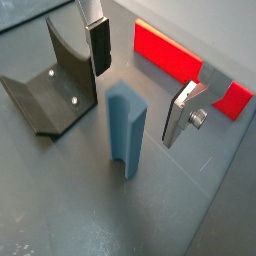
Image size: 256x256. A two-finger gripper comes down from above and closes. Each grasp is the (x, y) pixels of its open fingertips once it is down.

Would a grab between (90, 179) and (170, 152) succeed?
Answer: No

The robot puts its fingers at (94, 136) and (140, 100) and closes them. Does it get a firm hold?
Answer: Yes

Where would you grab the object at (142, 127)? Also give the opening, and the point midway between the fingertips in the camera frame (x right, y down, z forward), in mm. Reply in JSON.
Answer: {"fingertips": [[87, 130], [159, 117]], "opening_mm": 81, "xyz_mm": [0, -3, 173]}

